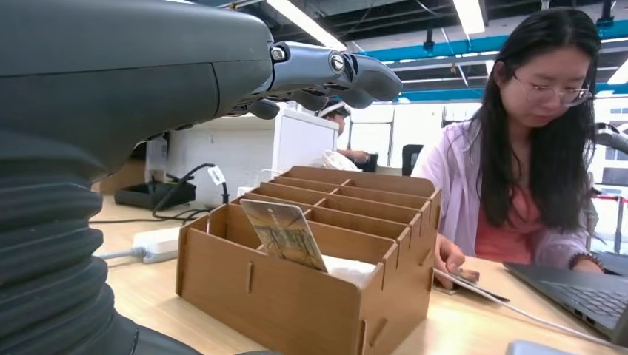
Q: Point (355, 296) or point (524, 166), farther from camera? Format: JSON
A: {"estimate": "point (524, 166)"}
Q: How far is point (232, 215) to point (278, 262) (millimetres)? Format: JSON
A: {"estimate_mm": 113}
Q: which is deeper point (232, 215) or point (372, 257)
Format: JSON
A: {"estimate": "point (232, 215)"}
